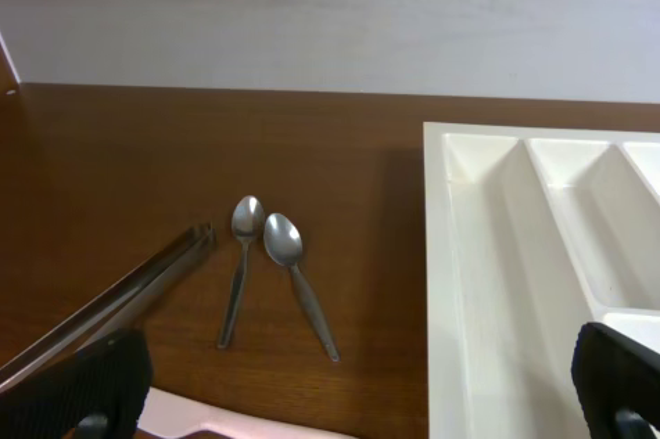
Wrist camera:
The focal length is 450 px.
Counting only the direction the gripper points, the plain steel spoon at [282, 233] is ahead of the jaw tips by twenty-three centimetres.
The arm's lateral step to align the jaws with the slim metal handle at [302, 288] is four centimetres left.
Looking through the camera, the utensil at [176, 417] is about twenty-five centimetres away.
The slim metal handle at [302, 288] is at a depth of thirty-three centimetres.
